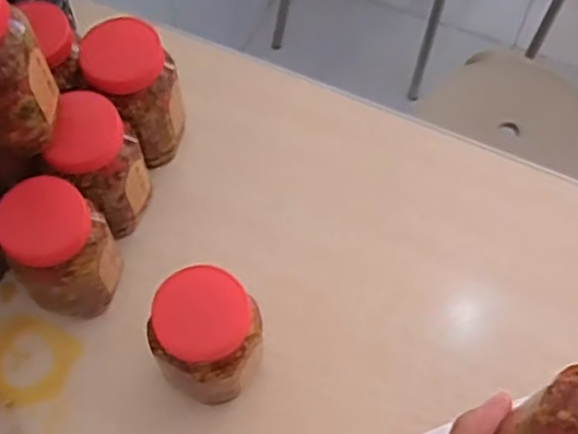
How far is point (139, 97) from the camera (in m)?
0.61
